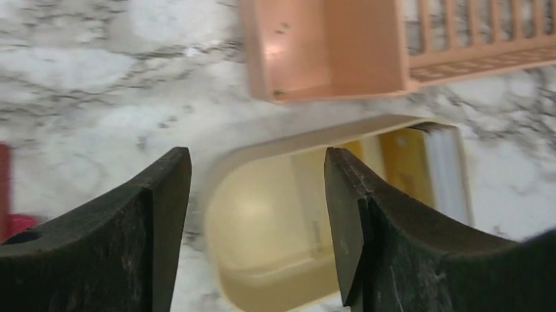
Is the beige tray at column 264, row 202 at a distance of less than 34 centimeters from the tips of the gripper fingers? Yes.
